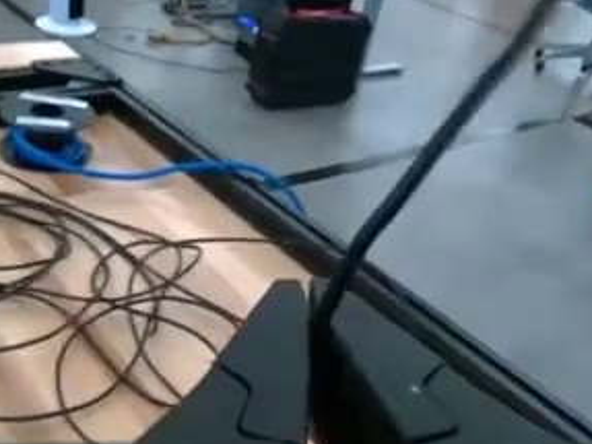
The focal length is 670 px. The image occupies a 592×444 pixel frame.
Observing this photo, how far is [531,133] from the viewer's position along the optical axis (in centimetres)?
313.5

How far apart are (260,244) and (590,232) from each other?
2.236m

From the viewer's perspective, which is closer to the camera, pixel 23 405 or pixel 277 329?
pixel 277 329

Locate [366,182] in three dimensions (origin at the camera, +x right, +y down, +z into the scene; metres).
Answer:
(0.239, -0.140, 2.350)

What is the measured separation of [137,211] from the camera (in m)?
0.438

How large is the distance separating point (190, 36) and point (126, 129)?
2999 mm

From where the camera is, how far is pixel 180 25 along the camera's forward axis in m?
3.498

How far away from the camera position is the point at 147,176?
1.521 ft

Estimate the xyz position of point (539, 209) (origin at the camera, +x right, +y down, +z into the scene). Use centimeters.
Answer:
(87.7, -4.8, 248.2)

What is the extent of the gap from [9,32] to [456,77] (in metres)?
2.295

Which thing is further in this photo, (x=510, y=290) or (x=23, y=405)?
(x=510, y=290)

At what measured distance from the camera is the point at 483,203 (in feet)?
7.982

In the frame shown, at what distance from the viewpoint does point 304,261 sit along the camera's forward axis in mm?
427

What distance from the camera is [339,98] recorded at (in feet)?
9.841

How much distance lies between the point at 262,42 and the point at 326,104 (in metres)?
0.416

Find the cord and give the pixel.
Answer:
(380,215)

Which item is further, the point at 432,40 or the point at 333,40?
the point at 432,40

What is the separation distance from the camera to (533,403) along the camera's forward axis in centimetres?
33.5
